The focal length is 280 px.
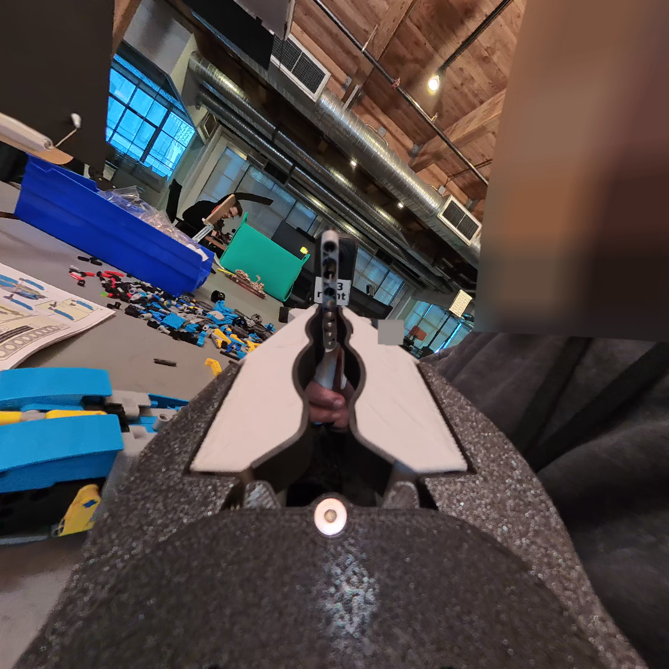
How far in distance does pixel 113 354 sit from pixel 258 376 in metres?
0.279

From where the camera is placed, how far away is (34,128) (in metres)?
0.357

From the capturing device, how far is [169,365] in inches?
12.79

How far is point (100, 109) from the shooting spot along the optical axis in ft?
1.490

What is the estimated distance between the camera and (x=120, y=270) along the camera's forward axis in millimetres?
520

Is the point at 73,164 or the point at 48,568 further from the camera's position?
the point at 73,164

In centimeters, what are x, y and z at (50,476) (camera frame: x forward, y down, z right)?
(11.8, 6.0, -12.0)

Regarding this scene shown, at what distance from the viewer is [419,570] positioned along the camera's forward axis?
4.5cm

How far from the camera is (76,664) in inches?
1.44

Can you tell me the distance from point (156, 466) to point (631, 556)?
0.780 ft

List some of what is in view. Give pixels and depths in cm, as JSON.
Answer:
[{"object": "blue bin", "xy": [108, 225], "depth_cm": 49.0}, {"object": "open booklet", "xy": [43, 312], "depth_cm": 27.3}]

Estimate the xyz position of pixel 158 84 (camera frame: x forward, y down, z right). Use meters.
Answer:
(4.605, -4.102, -2.890)

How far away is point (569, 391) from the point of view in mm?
225

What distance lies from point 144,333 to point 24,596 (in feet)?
0.960

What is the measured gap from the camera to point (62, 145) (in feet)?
1.316

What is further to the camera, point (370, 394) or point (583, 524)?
point (583, 524)

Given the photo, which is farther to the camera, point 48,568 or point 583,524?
point 583,524

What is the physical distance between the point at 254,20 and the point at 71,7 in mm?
502
